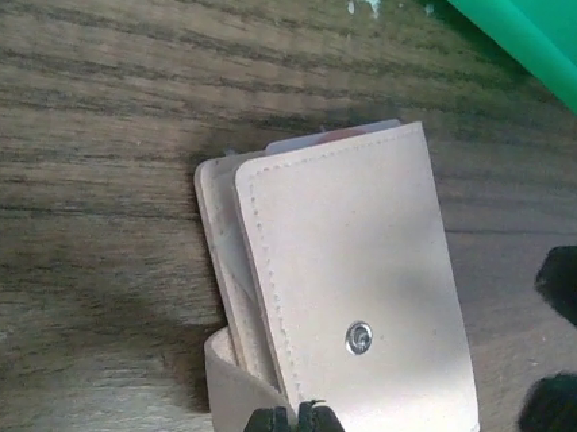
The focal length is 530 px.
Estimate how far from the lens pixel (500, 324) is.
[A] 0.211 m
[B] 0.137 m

A

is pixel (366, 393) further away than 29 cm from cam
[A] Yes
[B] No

B

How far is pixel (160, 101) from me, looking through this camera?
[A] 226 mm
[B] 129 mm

B

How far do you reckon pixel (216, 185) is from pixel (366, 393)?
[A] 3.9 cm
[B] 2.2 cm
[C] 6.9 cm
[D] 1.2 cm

C

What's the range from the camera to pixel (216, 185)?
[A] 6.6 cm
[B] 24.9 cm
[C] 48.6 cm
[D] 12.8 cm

D

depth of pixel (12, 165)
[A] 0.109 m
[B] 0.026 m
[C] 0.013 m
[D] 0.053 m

A

